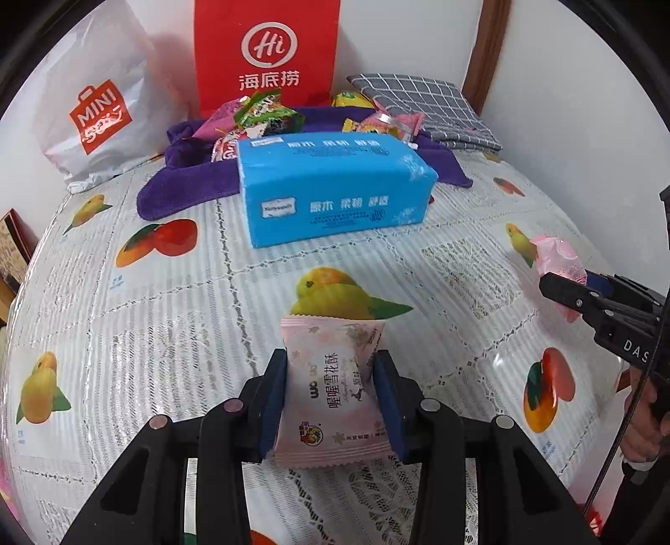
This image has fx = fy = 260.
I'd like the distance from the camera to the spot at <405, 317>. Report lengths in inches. 6.3 in.
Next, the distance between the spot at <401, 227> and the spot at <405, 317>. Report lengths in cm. 9.5 cm.
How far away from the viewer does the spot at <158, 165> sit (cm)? 27.2 cm.
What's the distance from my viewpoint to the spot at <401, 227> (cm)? 21.7 cm.
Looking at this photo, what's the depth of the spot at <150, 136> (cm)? 26.1 cm.
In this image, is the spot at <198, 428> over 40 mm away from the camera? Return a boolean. True
